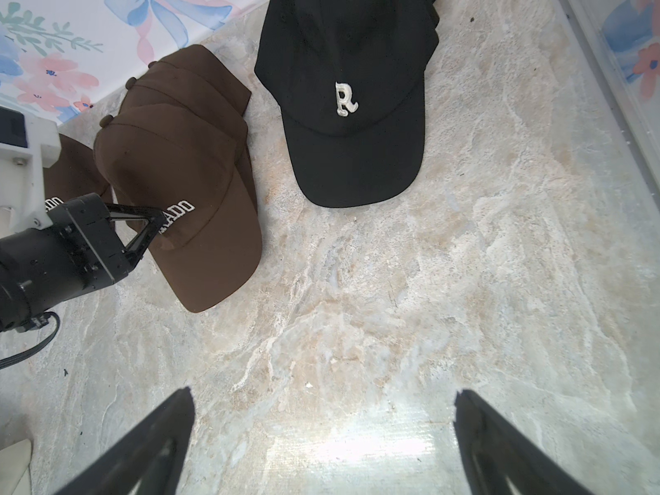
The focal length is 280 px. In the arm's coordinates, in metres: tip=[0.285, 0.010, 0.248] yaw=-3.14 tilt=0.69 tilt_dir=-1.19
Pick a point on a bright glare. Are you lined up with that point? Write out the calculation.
Bright glare: at (357, 446)
Spot straight below the gripper: (389, 330)
Gap right in the image ≈ -0.039 m
Gap up in the image ≈ -0.120 m
Image right, in the arm's axes = (cos(yaw), sin(yaw)) = (cos(-3.14), sin(-3.14)) = (-1.000, -0.002)
Image up, in the arm's axes = (-sin(yaw), cos(yaw)) = (0.002, -1.000)
Move = gap right × image right + gap up × image up = -0.039 × (-1.000, -0.002) + (-0.120) × (0.002, -1.000) = (0.039, 0.120) m
Target = tip + move = (0.285, 0.010) + (0.039, 0.120) = (0.324, 0.130) m
Distance to move = √(0.039² + 0.120²) = 0.126 m
Lined up (within 0.02 m)? 0.126 ≥ 0.02, so no
